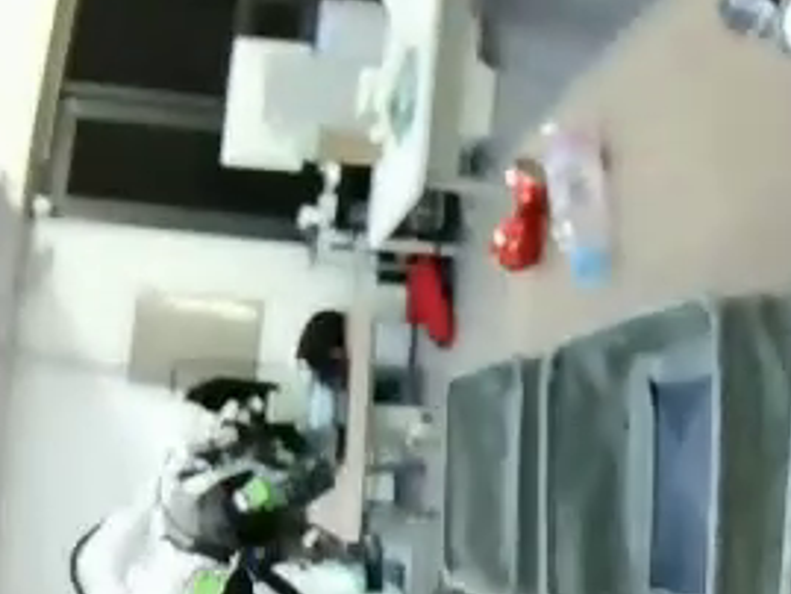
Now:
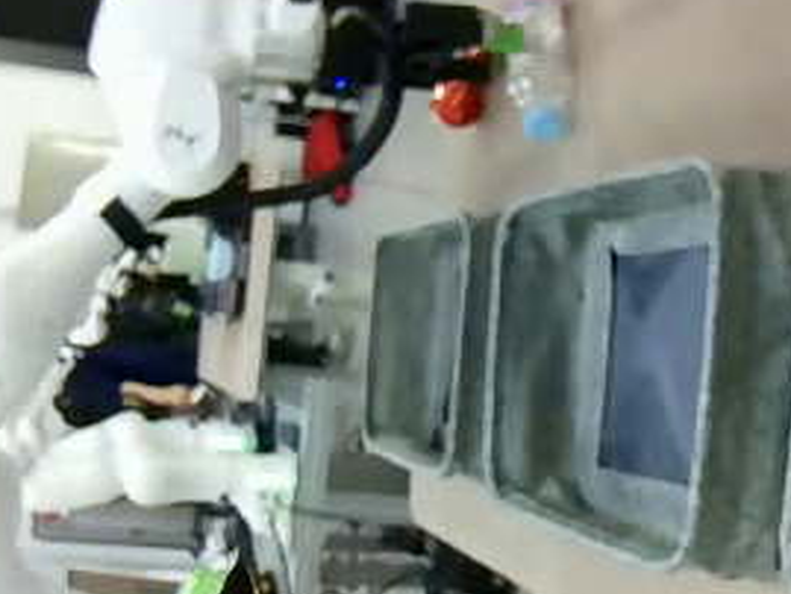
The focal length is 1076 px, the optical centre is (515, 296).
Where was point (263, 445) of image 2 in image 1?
[371, 584]
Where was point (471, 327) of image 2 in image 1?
[529, 463]
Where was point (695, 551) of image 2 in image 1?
out of view
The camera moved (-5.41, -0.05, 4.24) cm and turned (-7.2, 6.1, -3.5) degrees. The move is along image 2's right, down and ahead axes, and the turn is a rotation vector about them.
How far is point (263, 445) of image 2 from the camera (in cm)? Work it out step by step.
In image 1: (371, 584)
Lens distortion: too large to triangulate
Depth by eye ≈ 268.9 cm
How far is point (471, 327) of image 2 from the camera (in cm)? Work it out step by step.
In image 1: (529, 463)
Lens distortion: small
With the camera's turn undone = (529, 463) rotated by (7.2, -6.1, 3.5) degrees = (409, 324)
Shift in x = 409 - 471 = -62 px
Pixels from centre = 409 - 515 = -106 px
Depth = (focal length × move right - pixels from centre × move ahead) / shift = (1076 × (-5.41) - (-106) × 4.24) / (-62) = (-5821.16 - (-449.44)) / (-62) = -5371.72 / (-62) = 86.6 cm
